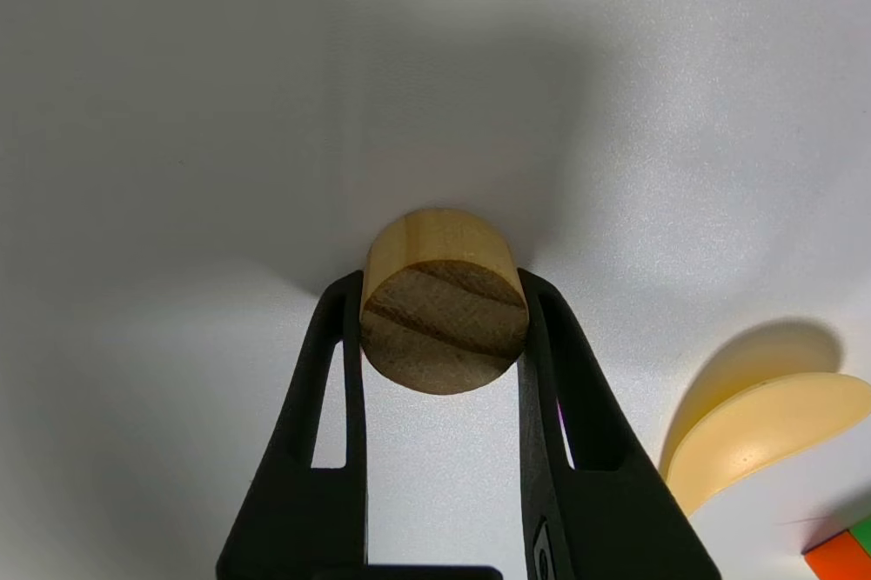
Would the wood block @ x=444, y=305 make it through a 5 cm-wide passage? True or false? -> True
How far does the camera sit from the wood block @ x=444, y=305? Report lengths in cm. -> 9.4 cm
